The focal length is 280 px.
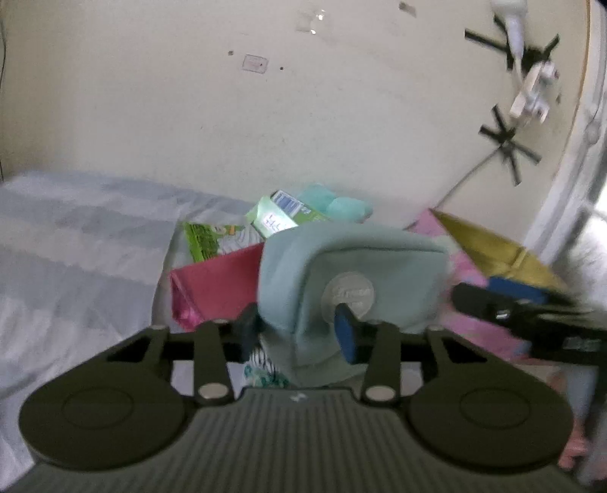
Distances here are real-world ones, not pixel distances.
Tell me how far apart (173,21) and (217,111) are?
6.71 inches

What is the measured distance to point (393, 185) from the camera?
0.463m

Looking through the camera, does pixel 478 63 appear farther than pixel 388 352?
Yes

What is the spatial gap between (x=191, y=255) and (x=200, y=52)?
0.294m

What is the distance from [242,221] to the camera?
0.384 m

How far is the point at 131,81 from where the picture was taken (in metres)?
0.331

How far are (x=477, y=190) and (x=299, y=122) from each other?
1.244 feet

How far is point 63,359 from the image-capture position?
14.2 cm

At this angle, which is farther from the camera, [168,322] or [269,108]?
[269,108]

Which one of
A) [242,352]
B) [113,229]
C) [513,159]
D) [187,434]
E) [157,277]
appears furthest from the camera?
[513,159]

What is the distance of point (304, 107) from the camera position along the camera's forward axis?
38.5cm

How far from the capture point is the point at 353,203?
14.48 inches

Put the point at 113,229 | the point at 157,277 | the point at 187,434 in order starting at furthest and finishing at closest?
the point at 113,229, the point at 157,277, the point at 187,434

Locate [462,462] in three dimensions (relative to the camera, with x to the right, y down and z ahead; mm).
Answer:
(32, 41, 35)

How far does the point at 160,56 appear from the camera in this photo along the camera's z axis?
1.046ft

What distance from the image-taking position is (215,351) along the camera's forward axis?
7.9 centimetres

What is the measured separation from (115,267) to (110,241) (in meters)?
0.048

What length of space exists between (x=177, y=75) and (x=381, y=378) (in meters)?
0.443

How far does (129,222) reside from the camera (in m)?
0.309

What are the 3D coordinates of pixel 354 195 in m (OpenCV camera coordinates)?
(0.103, -0.086, 0.468)

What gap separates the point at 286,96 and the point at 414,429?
1.374 ft

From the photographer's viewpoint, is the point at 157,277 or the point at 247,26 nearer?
the point at 157,277

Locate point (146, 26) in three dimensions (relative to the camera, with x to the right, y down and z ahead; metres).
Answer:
(-0.224, -0.332, 0.287)
